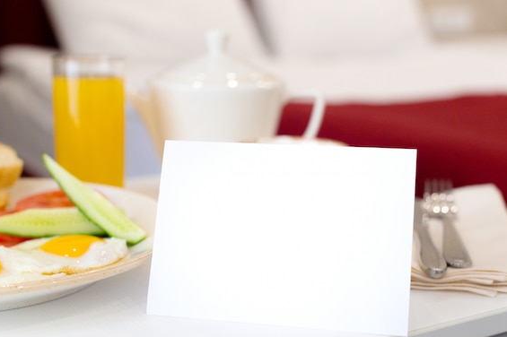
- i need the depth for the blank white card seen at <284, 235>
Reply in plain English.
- The distance between the lens and the blank white card seen at <284, 235> is 65.0 cm.
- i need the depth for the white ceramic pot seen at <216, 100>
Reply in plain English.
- The distance between the lens and the white ceramic pot seen at <216, 100> is 88.9 cm.
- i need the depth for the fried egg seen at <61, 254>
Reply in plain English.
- The distance between the lens and the fried egg seen at <61, 254> is 67.8 cm.
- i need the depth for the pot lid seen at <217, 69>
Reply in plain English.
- The distance between the lens and the pot lid seen at <217, 69> is 90.5 cm.
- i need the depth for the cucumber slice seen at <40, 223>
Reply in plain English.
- The distance between the lens and the cucumber slice seen at <40, 223> is 71.6 cm.
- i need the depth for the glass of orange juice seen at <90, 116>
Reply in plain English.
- The distance between the lens and the glass of orange juice seen at <90, 116> is 90.6 cm.
